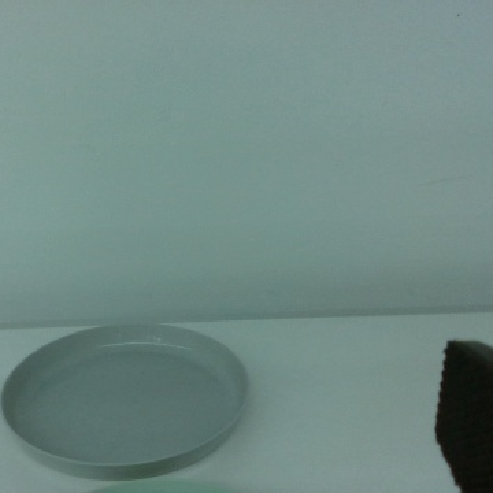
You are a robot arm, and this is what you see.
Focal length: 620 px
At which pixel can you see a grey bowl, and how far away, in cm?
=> (125, 399), 50.1 centimetres
